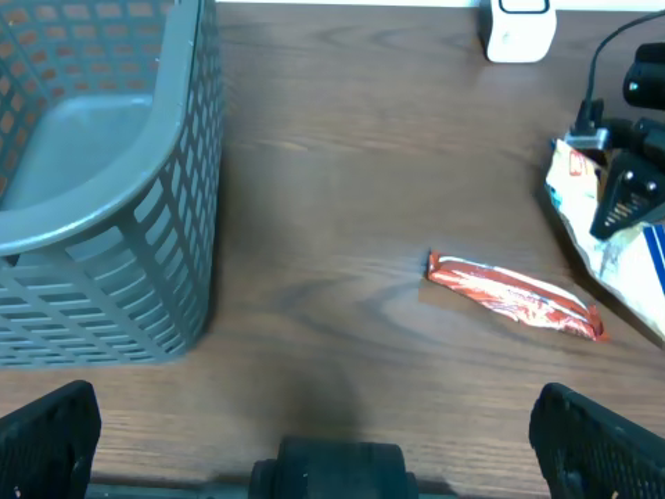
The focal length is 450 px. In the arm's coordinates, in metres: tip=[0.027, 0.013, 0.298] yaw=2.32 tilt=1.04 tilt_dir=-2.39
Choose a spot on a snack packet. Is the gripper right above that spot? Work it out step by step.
Snack packet: at (635, 262)
Where the gripper would land: below the picture
Error right in the picture: about 0.301 m
Error up in the picture: about 0.196 m
Picture right, in the arm's axes = (cos(yaw), sin(yaw)) = (cos(2.32), sin(2.32)) = (-0.681, 0.732)
Picture up, in the arm's axes = (-sin(yaw), cos(yaw)) = (-0.732, -0.681)
Move = error right * picture right + error up * picture up = 0.301 * (-0.681, 0.732) + 0.196 * (-0.732, -0.681) = (-0.348, 0.087) m
New position = tip + move = (0.027, 0.013) + (-0.348, 0.087) = (-0.321, 0.100) m
Distance to move = sqrt((-0.348)^2 + 0.087^2) = 0.359 m
Lined up (within 0.02 m)? 0.359 >= 0.02, so no
